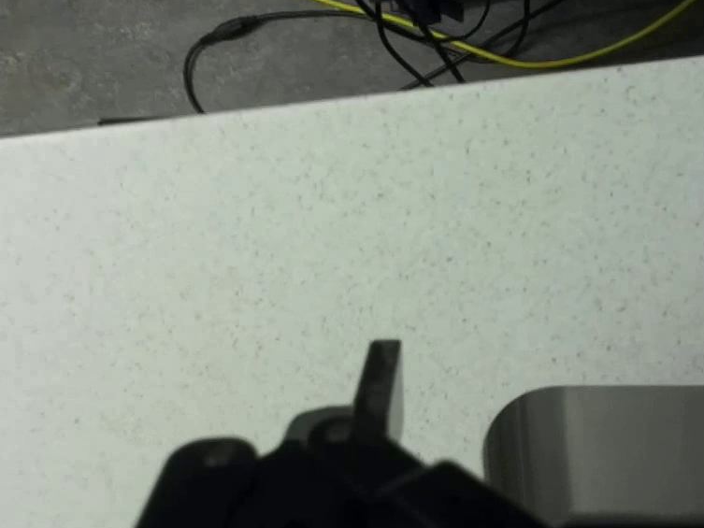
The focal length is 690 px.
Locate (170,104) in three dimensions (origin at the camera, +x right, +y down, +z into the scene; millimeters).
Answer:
(-340, -306, 1384)

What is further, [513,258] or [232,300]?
[232,300]

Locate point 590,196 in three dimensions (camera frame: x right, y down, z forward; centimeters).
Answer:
(10.8, -3.1, 30.1)

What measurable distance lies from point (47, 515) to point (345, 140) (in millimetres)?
321

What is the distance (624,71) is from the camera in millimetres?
286

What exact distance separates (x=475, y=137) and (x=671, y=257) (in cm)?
10.5

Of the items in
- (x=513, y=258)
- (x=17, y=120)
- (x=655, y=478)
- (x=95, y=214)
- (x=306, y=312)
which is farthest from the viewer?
(x=17, y=120)

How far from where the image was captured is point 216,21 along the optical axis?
1.312 metres

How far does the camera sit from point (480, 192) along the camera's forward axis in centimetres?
32.0

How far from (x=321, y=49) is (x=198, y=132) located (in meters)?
0.938

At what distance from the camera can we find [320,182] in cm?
34.9

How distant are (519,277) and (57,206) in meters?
0.260

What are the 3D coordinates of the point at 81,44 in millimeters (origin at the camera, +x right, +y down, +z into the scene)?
(-514, -425, 1426)

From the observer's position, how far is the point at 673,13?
1029mm

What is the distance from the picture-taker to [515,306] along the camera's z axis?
0.325m

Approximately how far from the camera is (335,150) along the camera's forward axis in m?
0.343

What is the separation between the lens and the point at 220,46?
1.322 m

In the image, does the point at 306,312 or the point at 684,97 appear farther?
the point at 306,312

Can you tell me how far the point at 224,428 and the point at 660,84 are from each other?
0.293 m

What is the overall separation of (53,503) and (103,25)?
1.148 m

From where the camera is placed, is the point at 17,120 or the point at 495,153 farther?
the point at 17,120

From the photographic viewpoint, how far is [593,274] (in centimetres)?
30.8

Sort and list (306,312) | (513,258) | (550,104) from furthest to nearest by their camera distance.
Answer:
1. (306,312)
2. (513,258)
3. (550,104)
